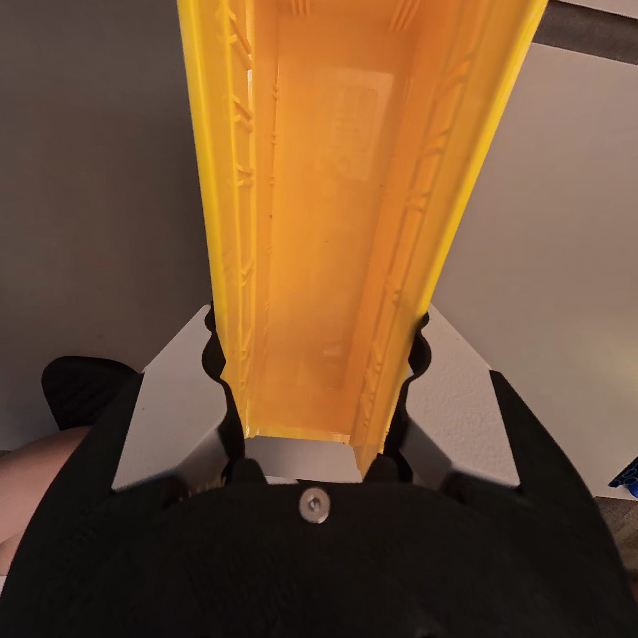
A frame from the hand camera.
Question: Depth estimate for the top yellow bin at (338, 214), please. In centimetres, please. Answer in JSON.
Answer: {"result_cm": 19.9}

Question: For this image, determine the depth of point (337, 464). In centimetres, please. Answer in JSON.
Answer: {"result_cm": 43.9}

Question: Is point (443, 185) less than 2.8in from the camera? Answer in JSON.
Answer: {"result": false}

